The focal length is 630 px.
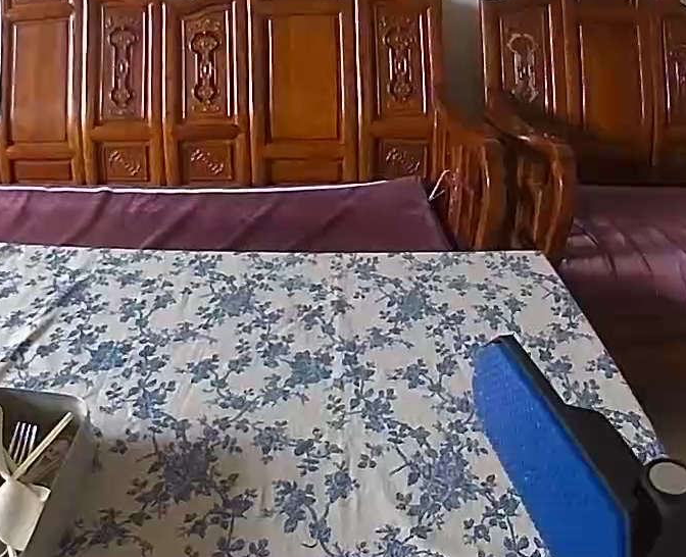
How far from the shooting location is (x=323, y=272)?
0.900 metres

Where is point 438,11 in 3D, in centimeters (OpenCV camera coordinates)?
(25.6, -64.5, 145.0)

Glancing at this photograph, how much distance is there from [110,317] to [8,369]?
0.158 metres

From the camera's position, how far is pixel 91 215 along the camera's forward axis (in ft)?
4.341

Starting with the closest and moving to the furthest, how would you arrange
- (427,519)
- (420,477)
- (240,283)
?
(427,519)
(420,477)
(240,283)

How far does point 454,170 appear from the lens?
1284mm

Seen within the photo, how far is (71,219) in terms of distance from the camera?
1308 millimetres

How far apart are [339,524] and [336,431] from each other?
0.121 m

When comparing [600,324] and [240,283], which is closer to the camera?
[240,283]

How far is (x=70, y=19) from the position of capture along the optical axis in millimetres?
1431

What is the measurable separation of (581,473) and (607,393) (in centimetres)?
63.1

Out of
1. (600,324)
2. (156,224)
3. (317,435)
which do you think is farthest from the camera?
(156,224)

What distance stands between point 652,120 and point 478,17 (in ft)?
1.809

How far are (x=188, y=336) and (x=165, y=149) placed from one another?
0.914 meters

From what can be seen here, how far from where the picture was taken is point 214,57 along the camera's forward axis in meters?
1.473

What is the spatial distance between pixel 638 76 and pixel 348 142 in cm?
81.0

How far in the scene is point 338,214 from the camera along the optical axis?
1.356 m

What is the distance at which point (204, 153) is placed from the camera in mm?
1532

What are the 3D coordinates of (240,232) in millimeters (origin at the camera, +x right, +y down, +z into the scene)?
(-208, -94, 1268)

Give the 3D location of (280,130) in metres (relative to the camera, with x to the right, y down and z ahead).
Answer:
(-0.152, -0.366, 1.518)

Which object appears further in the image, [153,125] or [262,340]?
[153,125]

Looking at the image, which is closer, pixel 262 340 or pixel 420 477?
pixel 420 477

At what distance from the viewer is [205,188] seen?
1528 mm
